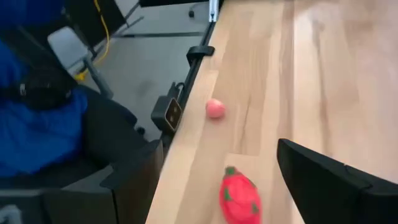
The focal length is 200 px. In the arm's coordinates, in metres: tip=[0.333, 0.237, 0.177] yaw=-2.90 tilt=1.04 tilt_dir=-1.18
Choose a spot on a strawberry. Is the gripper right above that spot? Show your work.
Strawberry: pixel (240, 199)
Where the gripper would land: (240, 207)
Gap right in the image ~ 0.000 m
Gap up in the image ~ 0.008 m
Image right, in the arm's axes = (cos(yaw), sin(yaw)) = (cos(-2.90), sin(-2.90)) = (-0.971, -0.239)
Image up, in the arm's axes = (-sin(yaw), cos(yaw)) = (0.239, -0.971)
Move = gap right * image right + gap up * image up = 0.000 * (-0.971, -0.239) + 0.008 * (0.239, -0.971) = (0.002, -0.008) m
New position = tip + move = (0.333, 0.237) + (0.002, -0.008) = (0.335, 0.229) m
Length of the move = sqrt(0.002**2 + (-0.008)**2) = 0.008 m
Lined up (within 0.02 m)? 0.008 < 0.02, so yes
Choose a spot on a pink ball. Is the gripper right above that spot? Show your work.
Pink ball: pixel (215, 108)
Where the gripper would land: (240, 207)
Gap right in the image ~ -0.024 m
Gap up in the image ~ 0.154 m
Image right, in the arm's axes = (cos(yaw), sin(yaw)) = (cos(-2.90), sin(-2.90)) = (-0.971, -0.239)
Image up, in the arm's axes = (-sin(yaw), cos(yaw)) = (0.239, -0.971)
Move = gap right * image right + gap up * image up = -0.024 * (-0.971, -0.239) + 0.154 * (0.239, -0.971) = (0.060, -0.144) m
New position = tip + move = (0.333, 0.237) + (0.060, -0.144) = (0.393, 0.093) m
Length of the move = sqrt(0.060**2 + (-0.144)**2) = 0.156 m
Lined up (within 0.02 m)? 0.156 >= 0.02, so no
